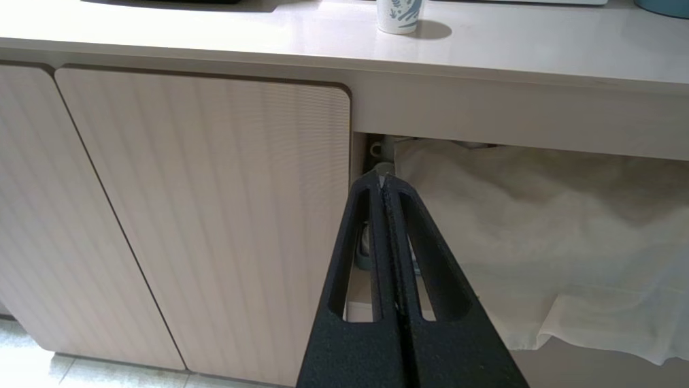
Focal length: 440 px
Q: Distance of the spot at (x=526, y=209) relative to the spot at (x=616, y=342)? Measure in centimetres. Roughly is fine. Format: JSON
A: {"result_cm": 30}
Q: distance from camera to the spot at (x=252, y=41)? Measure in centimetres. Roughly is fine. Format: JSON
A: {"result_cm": 57}
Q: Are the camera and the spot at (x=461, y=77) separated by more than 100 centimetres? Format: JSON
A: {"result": false}
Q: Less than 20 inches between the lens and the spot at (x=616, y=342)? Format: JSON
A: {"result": false}
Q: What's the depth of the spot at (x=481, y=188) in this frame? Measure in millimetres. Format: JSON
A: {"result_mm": 831}
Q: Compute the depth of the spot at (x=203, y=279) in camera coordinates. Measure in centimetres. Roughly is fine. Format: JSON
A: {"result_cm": 85}
